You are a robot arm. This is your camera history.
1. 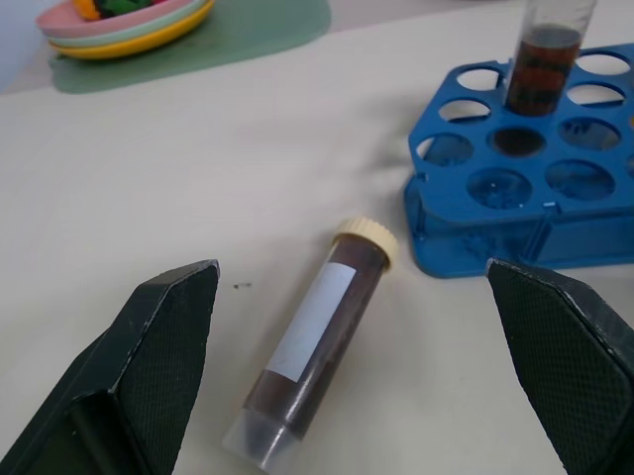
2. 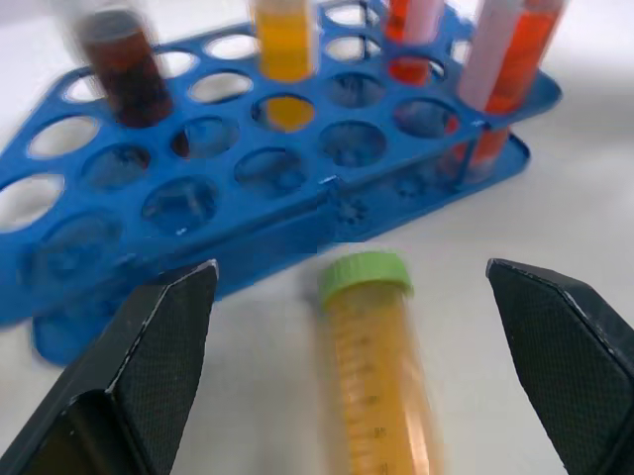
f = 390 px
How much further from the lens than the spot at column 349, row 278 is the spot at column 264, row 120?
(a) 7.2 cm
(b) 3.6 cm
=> (b)
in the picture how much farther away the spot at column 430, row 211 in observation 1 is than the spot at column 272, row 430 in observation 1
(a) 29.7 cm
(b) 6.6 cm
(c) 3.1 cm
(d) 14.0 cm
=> (c)
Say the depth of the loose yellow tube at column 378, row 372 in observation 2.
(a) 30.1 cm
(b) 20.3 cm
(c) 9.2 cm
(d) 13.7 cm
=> (d)
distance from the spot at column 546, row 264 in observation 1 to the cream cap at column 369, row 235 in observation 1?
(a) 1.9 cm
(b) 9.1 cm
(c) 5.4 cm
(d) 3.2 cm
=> (b)
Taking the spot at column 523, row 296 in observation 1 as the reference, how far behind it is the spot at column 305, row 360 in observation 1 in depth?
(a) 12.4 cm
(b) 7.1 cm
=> (b)
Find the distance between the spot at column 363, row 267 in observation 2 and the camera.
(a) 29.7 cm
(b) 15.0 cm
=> (b)
